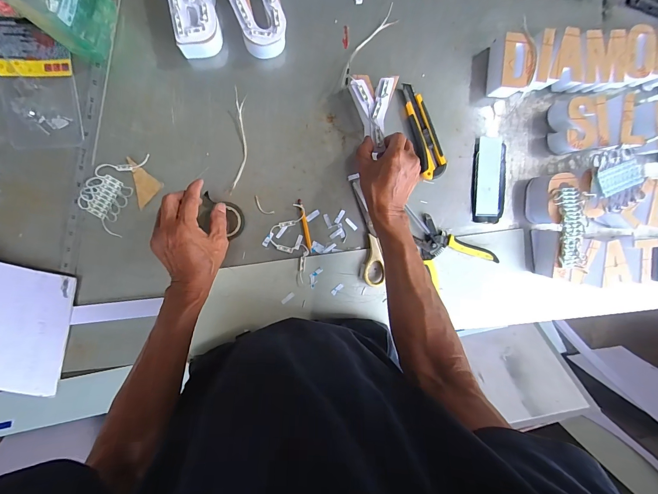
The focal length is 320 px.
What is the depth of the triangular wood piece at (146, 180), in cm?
50.4
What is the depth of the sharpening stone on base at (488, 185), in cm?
56.8
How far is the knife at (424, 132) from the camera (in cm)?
54.1
